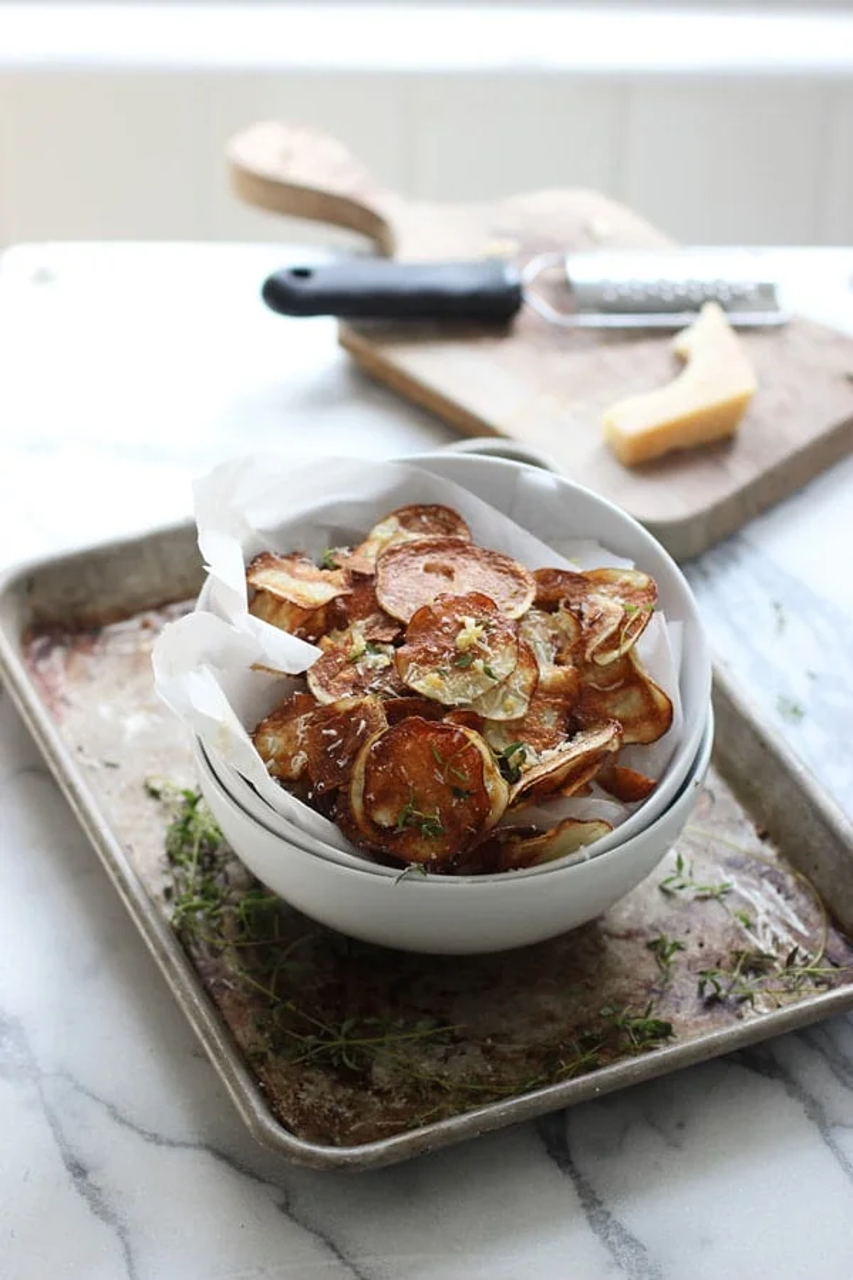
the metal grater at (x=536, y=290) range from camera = 127.1 cm
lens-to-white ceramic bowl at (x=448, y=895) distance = 79.0 cm
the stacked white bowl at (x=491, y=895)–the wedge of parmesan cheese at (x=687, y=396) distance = 41.4 cm
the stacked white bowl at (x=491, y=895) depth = 79.2 cm
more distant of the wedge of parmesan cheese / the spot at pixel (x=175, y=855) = The wedge of parmesan cheese
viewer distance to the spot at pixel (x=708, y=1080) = 83.6 cm
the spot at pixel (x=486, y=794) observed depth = 79.3 cm
